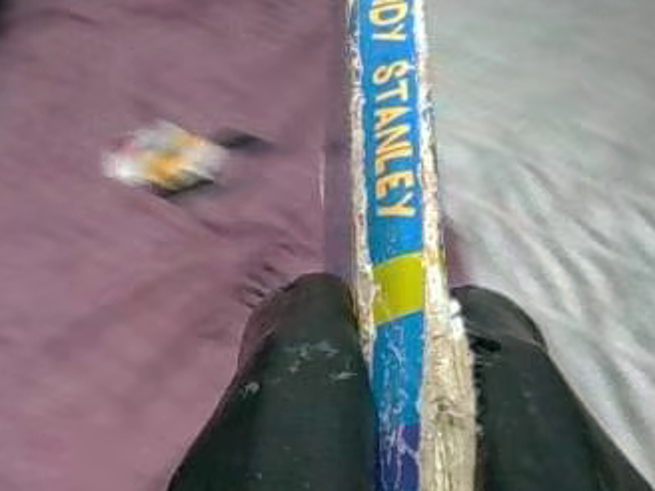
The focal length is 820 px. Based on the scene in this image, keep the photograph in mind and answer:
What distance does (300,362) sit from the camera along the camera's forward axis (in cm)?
7.1

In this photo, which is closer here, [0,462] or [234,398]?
[234,398]

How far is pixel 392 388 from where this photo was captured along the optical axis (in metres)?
0.072

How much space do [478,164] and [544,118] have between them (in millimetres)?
121

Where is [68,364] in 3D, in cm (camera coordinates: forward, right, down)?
(49.8, -16.0, 7.4)

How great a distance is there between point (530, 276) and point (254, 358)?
557mm

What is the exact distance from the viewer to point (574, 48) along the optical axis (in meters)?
0.952

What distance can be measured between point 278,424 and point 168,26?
0.891 metres

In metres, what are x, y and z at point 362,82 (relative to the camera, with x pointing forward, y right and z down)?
(0.099, 0.004, -0.020)

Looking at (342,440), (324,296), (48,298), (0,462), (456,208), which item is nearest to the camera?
(342,440)

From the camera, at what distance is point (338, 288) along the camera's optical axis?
0.088 meters

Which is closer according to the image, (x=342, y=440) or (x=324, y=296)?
(x=342, y=440)

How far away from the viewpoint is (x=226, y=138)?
720 millimetres

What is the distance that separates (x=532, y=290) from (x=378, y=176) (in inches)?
20.72

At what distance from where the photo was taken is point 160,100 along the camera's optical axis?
2.559 ft

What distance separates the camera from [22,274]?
57.3 centimetres

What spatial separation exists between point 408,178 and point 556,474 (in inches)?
1.52

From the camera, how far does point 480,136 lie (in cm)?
77.9

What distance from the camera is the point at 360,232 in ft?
0.287

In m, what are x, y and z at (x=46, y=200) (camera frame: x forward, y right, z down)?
(0.650, -0.225, -0.036)

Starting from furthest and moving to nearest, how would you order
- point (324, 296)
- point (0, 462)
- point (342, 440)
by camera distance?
point (0, 462)
point (324, 296)
point (342, 440)

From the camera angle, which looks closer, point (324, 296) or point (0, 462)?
point (324, 296)

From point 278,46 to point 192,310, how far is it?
1.374 feet
